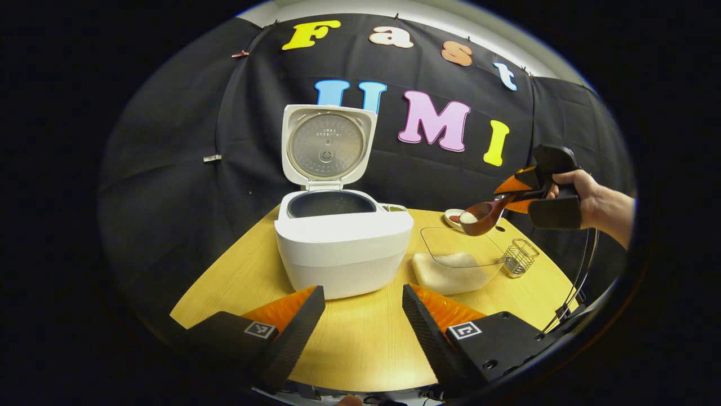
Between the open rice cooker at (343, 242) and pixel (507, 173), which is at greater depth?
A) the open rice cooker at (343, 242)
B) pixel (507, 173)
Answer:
B
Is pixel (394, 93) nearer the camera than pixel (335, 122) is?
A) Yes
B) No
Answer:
B
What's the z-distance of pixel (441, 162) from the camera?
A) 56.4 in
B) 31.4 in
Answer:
B
